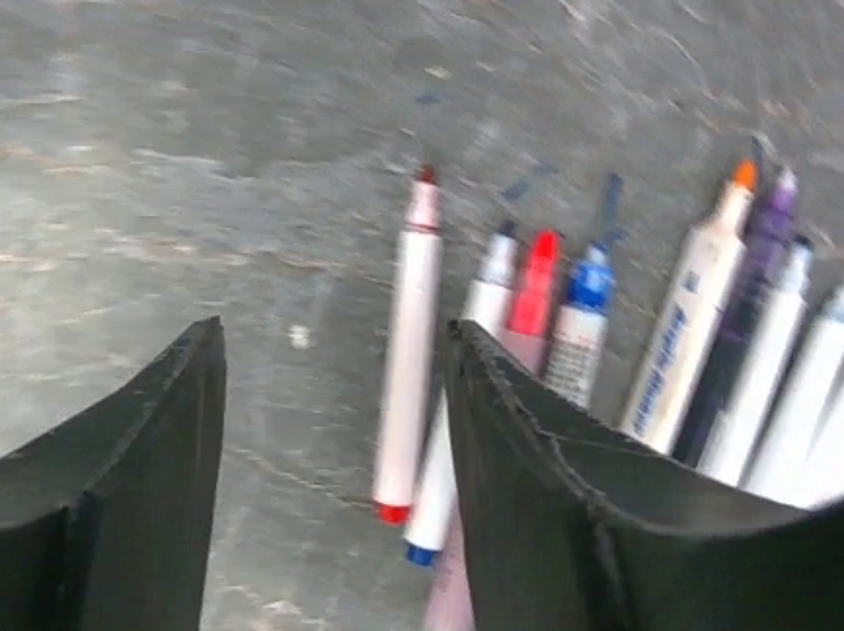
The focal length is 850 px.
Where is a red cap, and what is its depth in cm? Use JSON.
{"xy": [529, 312], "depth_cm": 20.5}
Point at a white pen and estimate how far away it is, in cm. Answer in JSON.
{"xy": [782, 454], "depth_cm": 20.7}
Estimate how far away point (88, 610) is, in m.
0.068
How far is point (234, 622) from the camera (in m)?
0.211
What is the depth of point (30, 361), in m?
0.209
